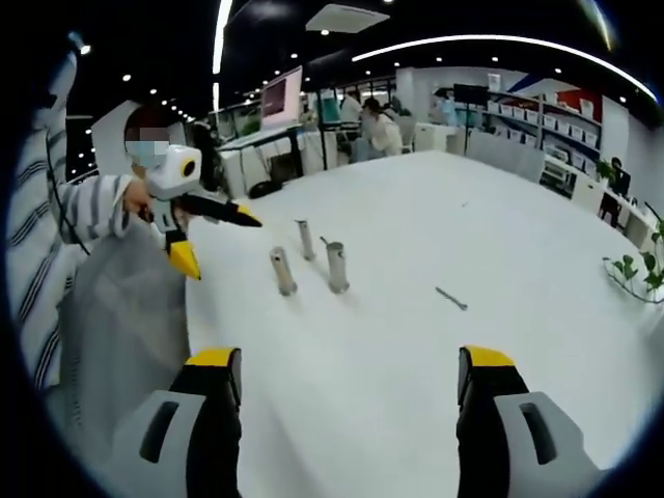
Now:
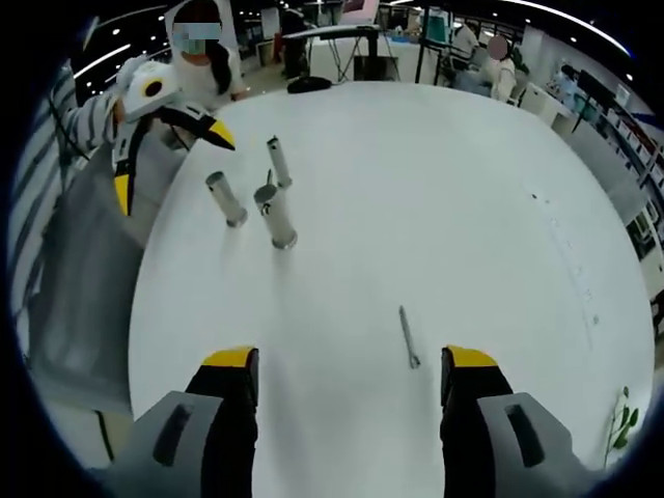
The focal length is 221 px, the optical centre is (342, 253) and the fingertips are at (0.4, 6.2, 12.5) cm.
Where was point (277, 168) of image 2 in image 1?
[305, 244]
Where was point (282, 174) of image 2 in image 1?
[308, 249]
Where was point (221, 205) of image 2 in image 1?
[280, 276]
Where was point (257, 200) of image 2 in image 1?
[331, 252]
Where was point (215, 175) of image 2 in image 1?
[278, 248]
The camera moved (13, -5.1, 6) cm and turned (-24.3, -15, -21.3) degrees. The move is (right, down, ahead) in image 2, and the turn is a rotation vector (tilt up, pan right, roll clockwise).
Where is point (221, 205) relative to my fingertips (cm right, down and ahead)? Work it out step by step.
Match in image 1: (280, 276)
Lens distortion: too large to triangulate
Estimated depth: about 19.3 cm
Right of the camera: about -12.1 cm
Down from the camera: about -4.8 cm
Offset = (right, down, depth) - fingertips = (-12.1, -4.8, 19.3) - (0.4, 6.2, 12.5) = (-12.5, -11.0, 6.8) cm
Between the fingers? no
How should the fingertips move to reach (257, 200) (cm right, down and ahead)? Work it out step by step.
Match in image 1: (331, 252)
Lens distortion: small
Without the rotation = (331, 252) rotated by (24.3, 15, 21.3) degrees = (411, 160)
Disparity in x = 411 - 257 = 154 px
Pixels from centre = 411 - 342 = 69 px
Depth = (focal length * move right - pixels from centre * move ahead) / disparity = (221 * 13 - 69 * 6) / 154 = (2873 - 414) / 154 = 2459 / 154 = 16.0 cm
Right of the camera: about -6.6 cm
Down from the camera: about -4.1 cm
Offset = (right, down, depth) - fingertips = (-6.6, -4.1, 16.0) - (0.4, 6.2, 12.5) = (-7.0, -10.3, 3.5) cm
Between the fingers? no
